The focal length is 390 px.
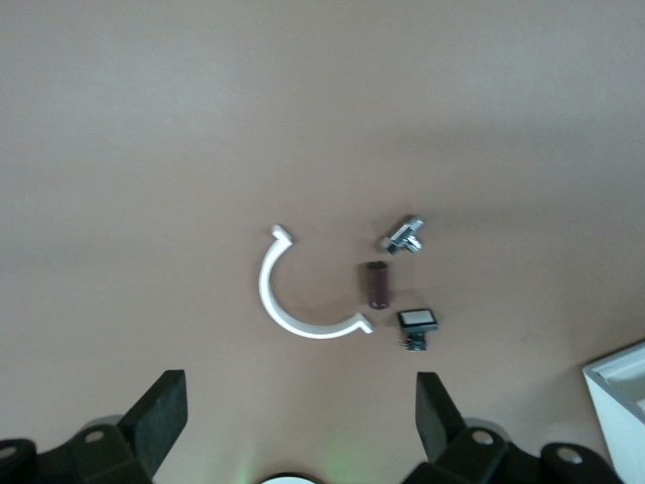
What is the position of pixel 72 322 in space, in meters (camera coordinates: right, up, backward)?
(-0.364, -0.109, -0.555)

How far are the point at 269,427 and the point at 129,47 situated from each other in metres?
0.568

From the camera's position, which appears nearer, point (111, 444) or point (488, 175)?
point (111, 444)

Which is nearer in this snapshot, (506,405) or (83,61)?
(83,61)

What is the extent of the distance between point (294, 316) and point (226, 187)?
0.206 metres

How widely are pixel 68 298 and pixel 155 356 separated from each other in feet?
0.477

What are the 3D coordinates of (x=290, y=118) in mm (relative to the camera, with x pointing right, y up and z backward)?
(-43, 156, -476)

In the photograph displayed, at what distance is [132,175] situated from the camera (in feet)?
1.613

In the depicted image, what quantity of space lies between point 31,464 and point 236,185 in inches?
16.66

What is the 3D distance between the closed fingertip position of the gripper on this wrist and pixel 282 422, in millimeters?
518

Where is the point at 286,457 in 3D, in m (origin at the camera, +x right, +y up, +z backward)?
(-0.066, -0.354, -0.652)

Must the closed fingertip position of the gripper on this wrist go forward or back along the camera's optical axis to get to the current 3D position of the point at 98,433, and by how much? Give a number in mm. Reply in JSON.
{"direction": "back", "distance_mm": 53}

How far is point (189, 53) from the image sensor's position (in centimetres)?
44.9

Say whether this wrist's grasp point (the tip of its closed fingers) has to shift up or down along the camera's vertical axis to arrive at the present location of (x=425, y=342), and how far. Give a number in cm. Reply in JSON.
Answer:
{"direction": "down", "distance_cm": 7.8}

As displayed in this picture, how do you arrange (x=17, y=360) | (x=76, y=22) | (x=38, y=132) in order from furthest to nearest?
1. (x=17, y=360)
2. (x=38, y=132)
3. (x=76, y=22)

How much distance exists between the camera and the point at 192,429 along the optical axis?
2.053 ft

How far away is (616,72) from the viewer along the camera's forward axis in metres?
0.472

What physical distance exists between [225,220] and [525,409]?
0.565 metres

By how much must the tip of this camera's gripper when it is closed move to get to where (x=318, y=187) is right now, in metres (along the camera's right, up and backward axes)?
(0.002, 0.139, -0.341)

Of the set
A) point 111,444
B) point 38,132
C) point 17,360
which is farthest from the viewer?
point 17,360

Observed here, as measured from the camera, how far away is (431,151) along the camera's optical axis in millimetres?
496

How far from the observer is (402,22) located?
0.447 metres

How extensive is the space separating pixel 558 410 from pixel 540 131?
1.500ft

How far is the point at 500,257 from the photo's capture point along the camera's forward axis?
54.7 centimetres

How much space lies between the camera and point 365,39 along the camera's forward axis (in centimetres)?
45.1

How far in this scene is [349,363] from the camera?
0.596 m
